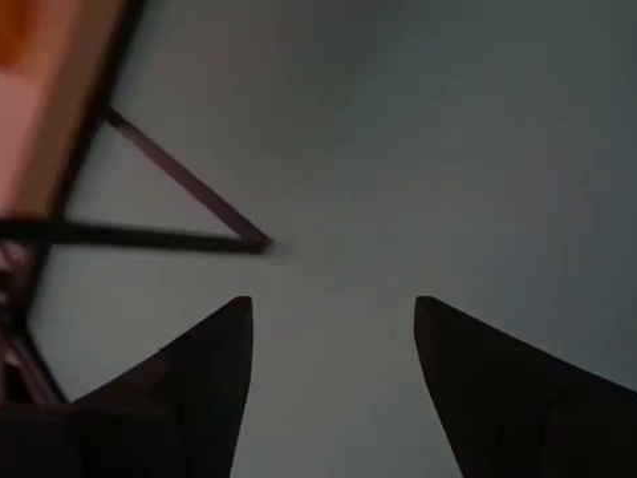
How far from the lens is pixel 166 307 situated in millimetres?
297

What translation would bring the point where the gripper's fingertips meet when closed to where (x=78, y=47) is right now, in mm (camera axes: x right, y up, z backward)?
(-75, 77, -13)

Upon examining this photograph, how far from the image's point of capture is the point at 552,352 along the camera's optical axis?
0.183 m

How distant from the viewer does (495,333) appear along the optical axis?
0.275ft

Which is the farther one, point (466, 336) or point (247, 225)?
point (247, 225)

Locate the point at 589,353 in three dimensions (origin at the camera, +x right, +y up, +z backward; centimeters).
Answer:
(10.9, -4.6, -17.6)

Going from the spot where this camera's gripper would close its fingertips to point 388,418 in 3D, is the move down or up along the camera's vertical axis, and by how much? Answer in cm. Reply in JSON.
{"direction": "down", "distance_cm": 7.0}

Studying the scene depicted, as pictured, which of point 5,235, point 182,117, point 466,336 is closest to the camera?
point 466,336

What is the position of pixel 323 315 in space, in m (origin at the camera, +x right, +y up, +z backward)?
(0.002, -0.042, -0.237)

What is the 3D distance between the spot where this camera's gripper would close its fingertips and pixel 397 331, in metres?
0.115

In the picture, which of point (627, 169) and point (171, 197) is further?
point (171, 197)

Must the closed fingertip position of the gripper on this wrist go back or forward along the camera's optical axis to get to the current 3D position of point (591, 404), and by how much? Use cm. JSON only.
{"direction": "back", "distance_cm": 5.2}

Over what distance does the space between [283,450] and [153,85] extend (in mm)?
269

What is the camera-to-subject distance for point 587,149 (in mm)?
182

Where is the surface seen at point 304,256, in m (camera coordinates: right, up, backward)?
(-0.008, -0.010, -0.245)

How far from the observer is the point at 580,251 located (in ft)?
0.592

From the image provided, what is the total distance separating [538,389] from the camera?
0.063 meters

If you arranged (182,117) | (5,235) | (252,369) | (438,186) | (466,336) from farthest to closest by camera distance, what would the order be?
(182,117), (252,369), (438,186), (5,235), (466,336)

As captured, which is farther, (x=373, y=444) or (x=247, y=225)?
(x=247, y=225)

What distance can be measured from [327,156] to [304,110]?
0.032 metres

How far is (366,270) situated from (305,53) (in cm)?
13.2

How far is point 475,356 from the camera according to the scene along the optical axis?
0.077 metres

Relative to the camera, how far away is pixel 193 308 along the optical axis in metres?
0.285

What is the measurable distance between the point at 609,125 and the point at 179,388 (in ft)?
0.633

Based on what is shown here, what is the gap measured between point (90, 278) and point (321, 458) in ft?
0.774

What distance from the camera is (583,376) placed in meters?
0.067

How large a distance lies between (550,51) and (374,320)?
0.478 ft
